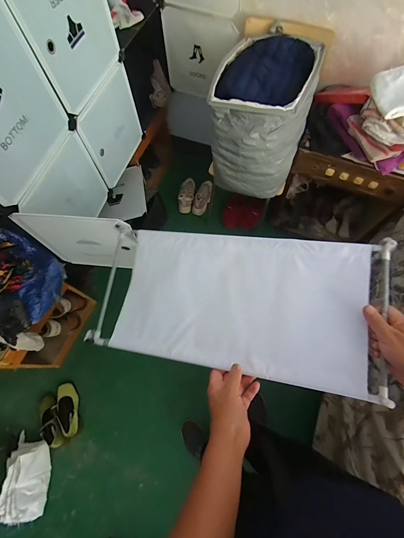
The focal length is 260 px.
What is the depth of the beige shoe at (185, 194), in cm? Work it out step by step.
Edge pixels: (190, 177), (181, 214)
Physical size parallel to the image plane ≈ 24.7 cm
Size in the image = sqrt((190 - 181)^2 + (214 - 177)^2) = 38 px
Distance from the camera = focal length * physical size / size in the image = 260 * 24.7 / 38 = 169.0 cm
